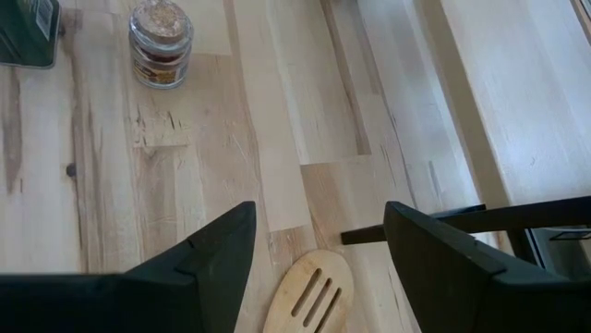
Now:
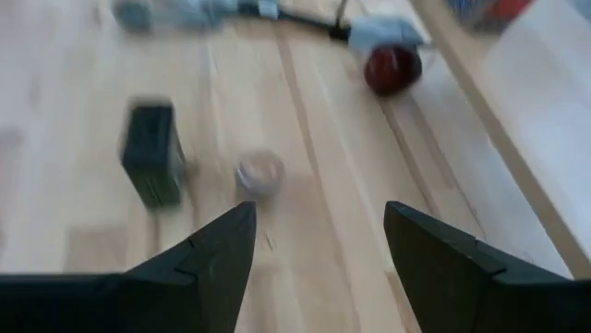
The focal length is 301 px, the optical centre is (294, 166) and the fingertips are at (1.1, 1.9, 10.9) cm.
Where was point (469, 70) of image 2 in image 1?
out of view
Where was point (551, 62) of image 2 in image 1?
out of view
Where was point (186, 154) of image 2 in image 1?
[62, 2]
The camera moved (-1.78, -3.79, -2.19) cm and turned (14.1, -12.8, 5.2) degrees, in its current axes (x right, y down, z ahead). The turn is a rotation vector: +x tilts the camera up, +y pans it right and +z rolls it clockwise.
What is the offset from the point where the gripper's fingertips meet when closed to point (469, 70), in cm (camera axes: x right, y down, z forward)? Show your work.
Same point in image 1: out of view, so can't triangulate
Estimated depth ≈ 21.4 cm
Right of the camera ≈ 12.6 cm
Down from the camera ≈ -6.9 cm
From the fingertips = (right, down, depth) - fingertips = (12.6, -6.9, 21.4) - (1.1, 1.9, 10.9) = (11.5, -8.8, 10.5) cm
If I closed now, would that point be between the fingertips? no
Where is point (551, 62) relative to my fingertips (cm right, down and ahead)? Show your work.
Same point in image 1: out of view, so can't triangulate
Estimated depth ≈ 24.5 cm
Right of the camera ≈ 21.3 cm
Down from the camera ≈ -8.6 cm
From the fingertips = (right, down, depth) - fingertips = (21.3, -8.6, 24.5) - (1.1, 1.9, 10.9) = (20.2, -10.5, 13.6) cm
If I closed now, would that point be between the fingertips? no
